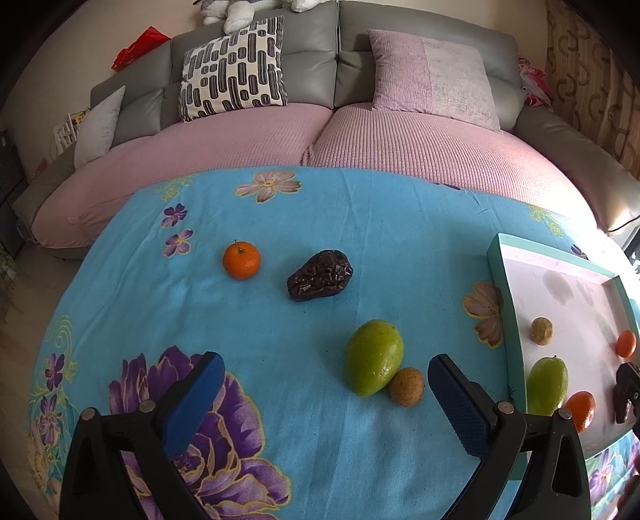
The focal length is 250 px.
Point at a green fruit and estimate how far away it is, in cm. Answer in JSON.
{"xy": [374, 354], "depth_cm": 14.3}
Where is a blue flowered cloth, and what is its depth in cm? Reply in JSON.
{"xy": [285, 443], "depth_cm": 13.3}
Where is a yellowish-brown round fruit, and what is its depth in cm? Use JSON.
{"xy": [407, 383], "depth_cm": 13.9}
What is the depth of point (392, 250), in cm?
23.1
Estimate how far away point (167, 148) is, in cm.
46.8
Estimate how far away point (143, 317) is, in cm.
18.9
